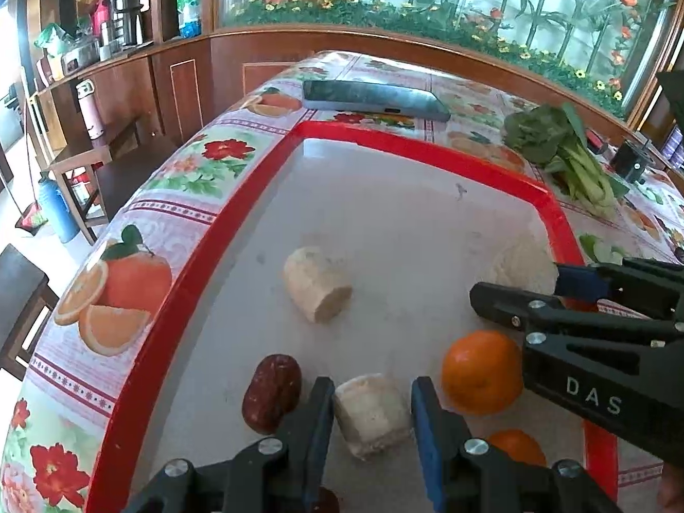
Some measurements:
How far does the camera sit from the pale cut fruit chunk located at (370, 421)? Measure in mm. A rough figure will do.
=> 100
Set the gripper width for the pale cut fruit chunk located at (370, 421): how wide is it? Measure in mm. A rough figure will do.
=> 27
